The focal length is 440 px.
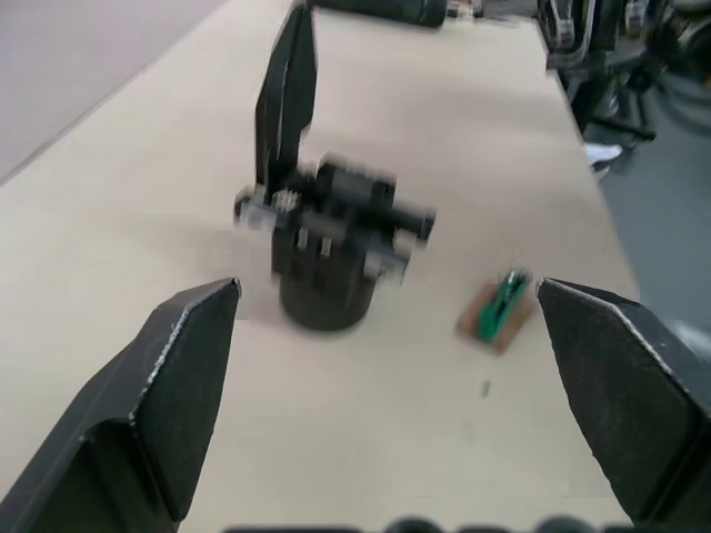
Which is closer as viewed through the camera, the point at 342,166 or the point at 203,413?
the point at 203,413

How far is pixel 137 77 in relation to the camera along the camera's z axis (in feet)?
1.160

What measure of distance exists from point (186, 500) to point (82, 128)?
30.4cm

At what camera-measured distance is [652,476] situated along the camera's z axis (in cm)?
6.4

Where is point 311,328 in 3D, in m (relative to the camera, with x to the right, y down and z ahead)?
(-0.022, 0.031, 0.212)

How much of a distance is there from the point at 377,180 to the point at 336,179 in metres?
0.019

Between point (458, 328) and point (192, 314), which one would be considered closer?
point (192, 314)

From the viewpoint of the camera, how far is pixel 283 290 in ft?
0.671

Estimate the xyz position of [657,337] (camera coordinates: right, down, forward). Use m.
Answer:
(0.047, 0.011, 0.068)

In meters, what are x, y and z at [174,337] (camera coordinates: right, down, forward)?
(-0.028, 0.011, 0.067)

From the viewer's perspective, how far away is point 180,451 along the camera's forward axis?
0.068 m

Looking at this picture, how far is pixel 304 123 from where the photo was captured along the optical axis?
180 millimetres

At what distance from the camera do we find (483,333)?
222 mm

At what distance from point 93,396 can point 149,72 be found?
0.377m

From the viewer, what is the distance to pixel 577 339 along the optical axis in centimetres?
8.6

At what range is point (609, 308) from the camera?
76 mm

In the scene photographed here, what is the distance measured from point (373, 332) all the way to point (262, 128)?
0.110 m

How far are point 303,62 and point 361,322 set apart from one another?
122mm

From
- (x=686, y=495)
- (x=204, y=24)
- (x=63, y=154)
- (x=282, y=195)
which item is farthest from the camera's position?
(x=204, y=24)

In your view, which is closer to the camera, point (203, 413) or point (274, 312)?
point (203, 413)

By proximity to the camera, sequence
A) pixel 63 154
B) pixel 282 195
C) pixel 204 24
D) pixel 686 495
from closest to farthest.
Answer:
pixel 686 495
pixel 282 195
pixel 63 154
pixel 204 24

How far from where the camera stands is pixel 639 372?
0.221ft
